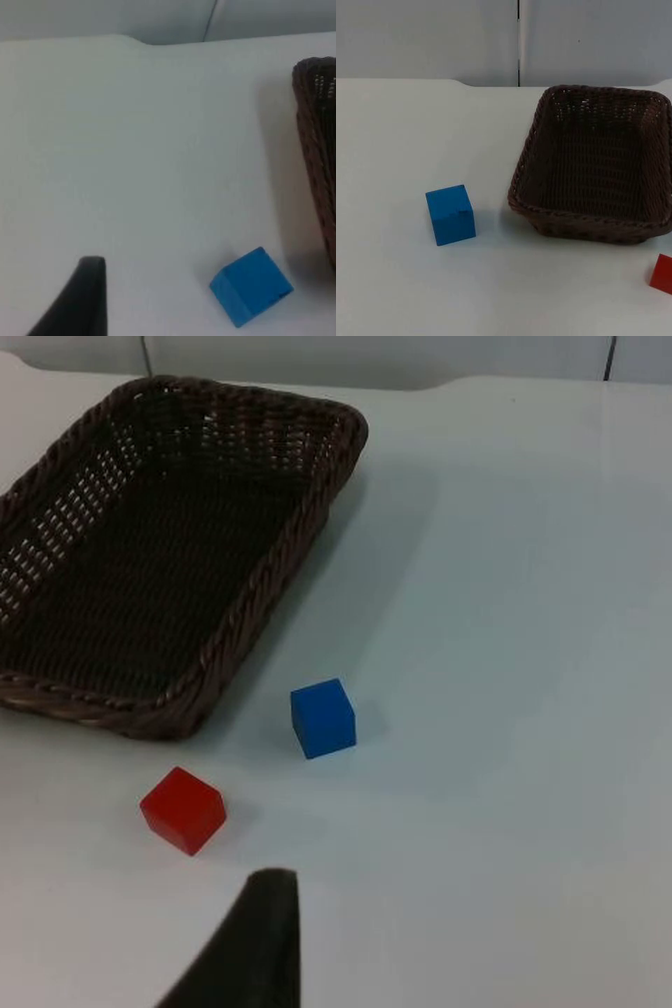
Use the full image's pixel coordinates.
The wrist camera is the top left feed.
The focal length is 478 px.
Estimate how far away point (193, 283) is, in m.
0.488
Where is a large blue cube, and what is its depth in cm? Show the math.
Location: (251, 285)
Edges: (221, 304), (277, 266)
Apparent span = √((277 - 221)² + (304 - 266)²) = 68 px
Real span ≈ 6.7 cm
Depth = focal length · real span / apparent span = 478 · 6.7 / 68 = 47.1 cm
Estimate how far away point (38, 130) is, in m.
0.576
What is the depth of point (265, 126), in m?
0.612
